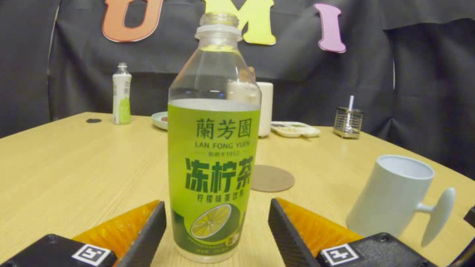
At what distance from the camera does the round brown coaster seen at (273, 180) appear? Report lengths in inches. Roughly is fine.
Approximately 12 inches.
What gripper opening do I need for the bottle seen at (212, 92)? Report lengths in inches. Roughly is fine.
Something like 2 inches.
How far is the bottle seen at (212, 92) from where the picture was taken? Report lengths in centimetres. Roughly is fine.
About 11 centimetres from the camera.
